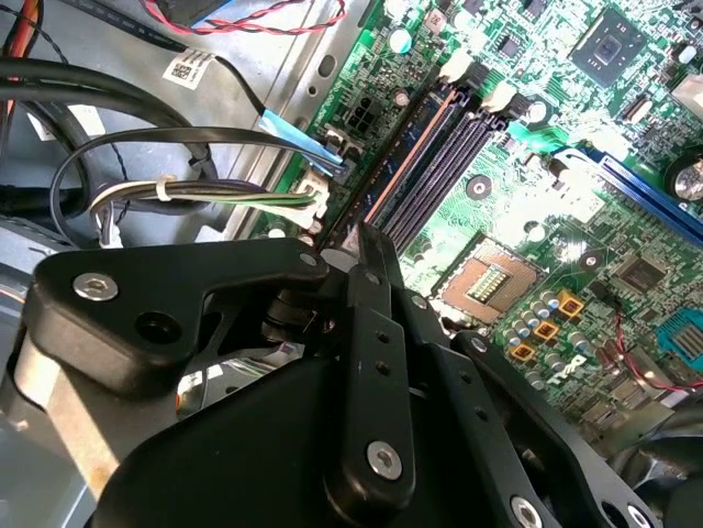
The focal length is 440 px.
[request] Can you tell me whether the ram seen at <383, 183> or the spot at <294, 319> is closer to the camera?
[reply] Looks like the spot at <294, 319>.
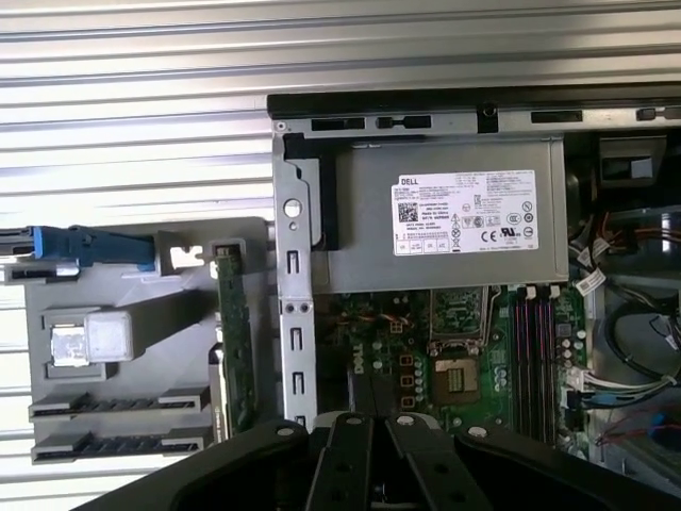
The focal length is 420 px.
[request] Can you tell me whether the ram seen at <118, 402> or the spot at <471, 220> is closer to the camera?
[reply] Looks like the spot at <471, 220>.
